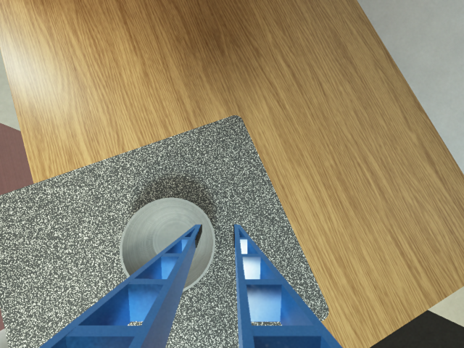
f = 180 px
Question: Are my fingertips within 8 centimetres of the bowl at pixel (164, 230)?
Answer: nope

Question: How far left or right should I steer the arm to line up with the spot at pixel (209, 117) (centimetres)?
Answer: 2.6 centimetres to the left

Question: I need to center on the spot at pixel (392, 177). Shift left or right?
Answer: right

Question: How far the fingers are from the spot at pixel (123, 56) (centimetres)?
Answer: 35.9 centimetres

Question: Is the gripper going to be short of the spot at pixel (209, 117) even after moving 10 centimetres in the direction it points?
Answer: yep

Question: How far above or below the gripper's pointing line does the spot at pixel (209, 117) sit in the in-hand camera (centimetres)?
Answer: 12.5 centimetres up

